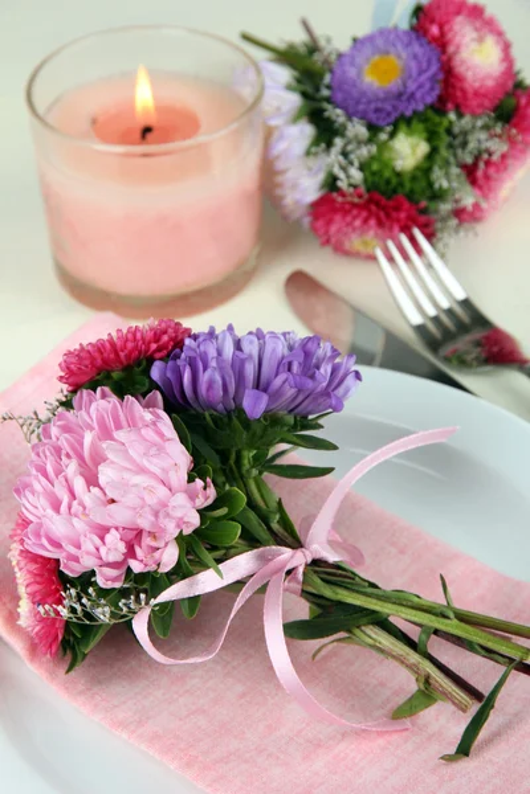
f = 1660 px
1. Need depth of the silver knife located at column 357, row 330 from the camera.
602 mm from the camera.
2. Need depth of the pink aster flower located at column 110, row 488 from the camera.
414 mm from the camera.
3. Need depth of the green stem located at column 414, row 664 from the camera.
454 mm from the camera.
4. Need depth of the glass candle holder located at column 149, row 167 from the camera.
577 mm from the camera.
